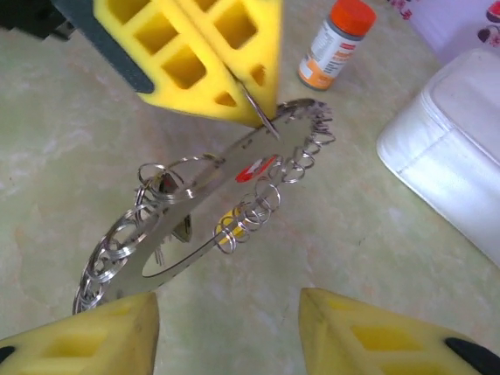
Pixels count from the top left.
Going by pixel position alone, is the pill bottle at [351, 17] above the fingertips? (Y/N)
Y
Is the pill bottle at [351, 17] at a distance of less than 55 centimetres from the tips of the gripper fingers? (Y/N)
Y
